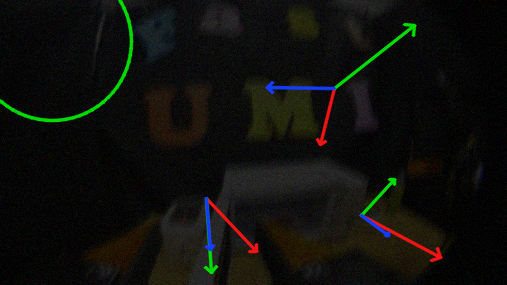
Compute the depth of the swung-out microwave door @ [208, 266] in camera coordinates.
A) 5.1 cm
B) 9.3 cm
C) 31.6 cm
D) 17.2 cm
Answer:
D) 17.2 cm
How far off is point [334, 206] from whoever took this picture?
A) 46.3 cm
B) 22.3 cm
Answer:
A) 46.3 cm
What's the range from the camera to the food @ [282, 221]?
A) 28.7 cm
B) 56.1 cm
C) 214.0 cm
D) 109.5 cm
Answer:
B) 56.1 cm
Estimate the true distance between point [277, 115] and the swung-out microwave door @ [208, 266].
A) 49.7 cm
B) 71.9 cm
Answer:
B) 71.9 cm
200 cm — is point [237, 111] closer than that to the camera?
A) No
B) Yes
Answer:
B) Yes
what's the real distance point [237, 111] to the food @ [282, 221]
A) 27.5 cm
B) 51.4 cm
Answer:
B) 51.4 cm
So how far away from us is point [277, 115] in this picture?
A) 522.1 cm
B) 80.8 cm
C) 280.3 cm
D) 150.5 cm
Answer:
B) 80.8 cm
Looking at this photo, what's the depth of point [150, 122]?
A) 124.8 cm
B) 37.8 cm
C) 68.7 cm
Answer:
C) 68.7 cm
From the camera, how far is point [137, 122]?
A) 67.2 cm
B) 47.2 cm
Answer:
A) 67.2 cm
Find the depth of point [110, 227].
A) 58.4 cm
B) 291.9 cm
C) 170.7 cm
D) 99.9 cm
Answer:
A) 58.4 cm
